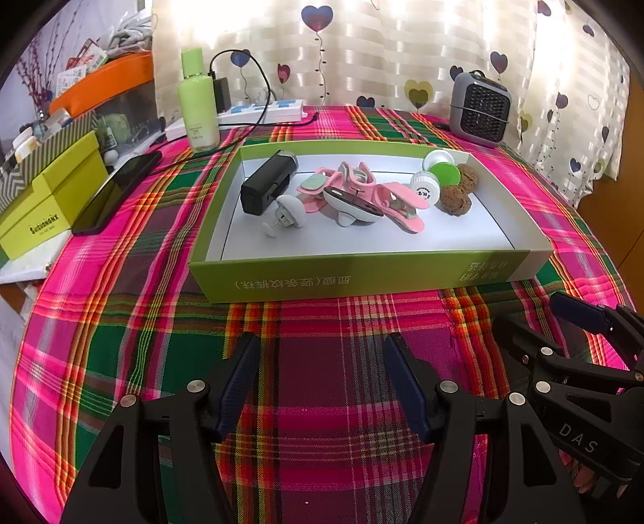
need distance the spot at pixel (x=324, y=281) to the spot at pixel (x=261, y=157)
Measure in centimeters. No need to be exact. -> 15 centimeters.
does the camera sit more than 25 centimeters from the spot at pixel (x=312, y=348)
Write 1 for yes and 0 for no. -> 0
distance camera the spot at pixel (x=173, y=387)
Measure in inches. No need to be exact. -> 4 inches.
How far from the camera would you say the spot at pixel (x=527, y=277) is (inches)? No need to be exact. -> 6 inches.
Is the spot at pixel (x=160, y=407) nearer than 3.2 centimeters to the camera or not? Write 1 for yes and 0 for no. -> 0
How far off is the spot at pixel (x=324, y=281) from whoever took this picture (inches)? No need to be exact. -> 5 inches.
